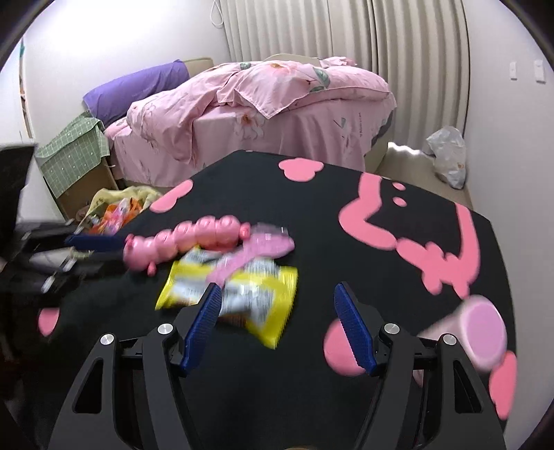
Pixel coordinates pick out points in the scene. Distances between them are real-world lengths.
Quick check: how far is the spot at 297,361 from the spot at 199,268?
About 11 centimetres apart.
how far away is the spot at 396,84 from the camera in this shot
136 centimetres or so.
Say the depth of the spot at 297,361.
Around 14 centimetres.
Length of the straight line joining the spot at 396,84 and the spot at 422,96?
That's roughly 26 centimetres.
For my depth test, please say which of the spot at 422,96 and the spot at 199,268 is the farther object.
The spot at 422,96 sits farther back.
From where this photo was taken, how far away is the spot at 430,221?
Looks like 24 centimetres.
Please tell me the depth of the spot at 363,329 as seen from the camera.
The depth is 8 centimetres.
